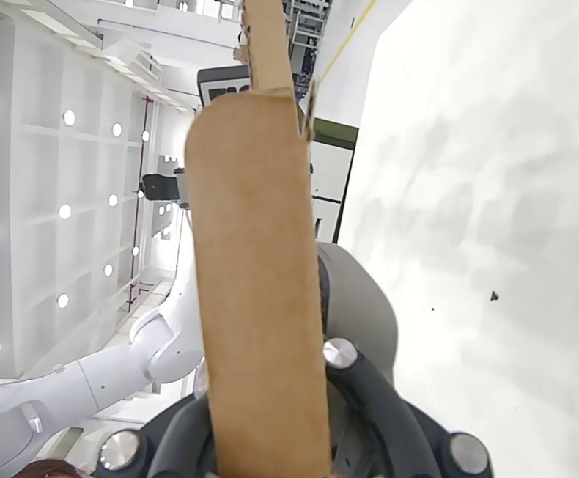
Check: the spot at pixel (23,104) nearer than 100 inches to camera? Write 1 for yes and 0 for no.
0
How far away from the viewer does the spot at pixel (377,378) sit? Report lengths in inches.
roughly 3.3 inches
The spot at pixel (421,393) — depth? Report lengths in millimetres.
roughly 321 millimetres
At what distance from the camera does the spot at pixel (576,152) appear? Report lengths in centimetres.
roughly 19.5 centimetres
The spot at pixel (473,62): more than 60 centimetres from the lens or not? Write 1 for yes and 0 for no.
0
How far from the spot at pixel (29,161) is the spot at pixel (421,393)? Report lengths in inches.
roughly 225.0 inches
